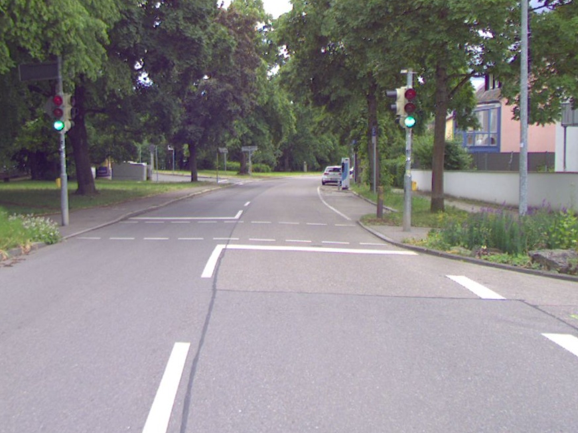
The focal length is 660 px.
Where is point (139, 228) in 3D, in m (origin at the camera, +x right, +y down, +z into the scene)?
(-3.38, 0.27, 14.55)

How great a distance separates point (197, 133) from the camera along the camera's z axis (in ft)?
142

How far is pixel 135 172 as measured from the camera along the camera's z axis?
54.4 meters

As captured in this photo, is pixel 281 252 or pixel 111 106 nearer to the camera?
pixel 281 252

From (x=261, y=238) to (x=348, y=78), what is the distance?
21915 millimetres

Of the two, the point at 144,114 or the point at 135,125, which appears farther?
the point at 144,114

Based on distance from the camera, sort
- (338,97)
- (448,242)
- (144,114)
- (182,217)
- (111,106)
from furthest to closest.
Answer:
(338,97)
(144,114)
(111,106)
(182,217)
(448,242)

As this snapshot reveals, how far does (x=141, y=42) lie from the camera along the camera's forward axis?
19974 mm

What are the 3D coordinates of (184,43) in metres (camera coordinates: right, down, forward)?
(-3.33, -5.32, 20.50)

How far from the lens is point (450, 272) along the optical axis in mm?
9247

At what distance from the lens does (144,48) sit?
2006 centimetres

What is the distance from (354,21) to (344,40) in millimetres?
829

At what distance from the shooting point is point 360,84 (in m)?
32.8

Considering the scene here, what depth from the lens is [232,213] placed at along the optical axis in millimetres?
18895

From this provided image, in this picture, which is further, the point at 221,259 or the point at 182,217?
the point at 182,217

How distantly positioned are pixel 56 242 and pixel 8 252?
213 cm

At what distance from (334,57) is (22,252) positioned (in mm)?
26533

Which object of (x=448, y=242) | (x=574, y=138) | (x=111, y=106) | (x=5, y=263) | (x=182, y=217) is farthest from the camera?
(x=574, y=138)

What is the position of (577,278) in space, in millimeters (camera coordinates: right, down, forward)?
(3591, 723, 9302)

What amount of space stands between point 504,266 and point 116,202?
623 inches

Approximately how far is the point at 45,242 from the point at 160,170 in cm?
5782

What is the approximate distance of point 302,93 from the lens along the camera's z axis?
32.4 meters

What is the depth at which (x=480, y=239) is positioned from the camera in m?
11.6
